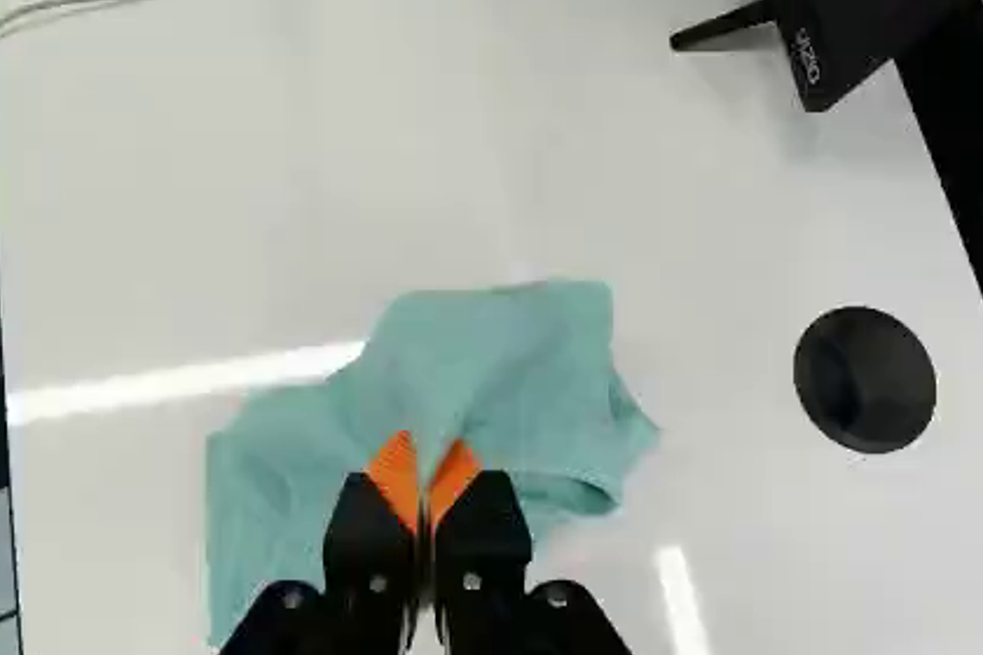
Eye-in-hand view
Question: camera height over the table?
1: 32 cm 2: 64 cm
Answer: 1

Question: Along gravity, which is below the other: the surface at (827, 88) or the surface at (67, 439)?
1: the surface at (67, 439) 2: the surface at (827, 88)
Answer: 1

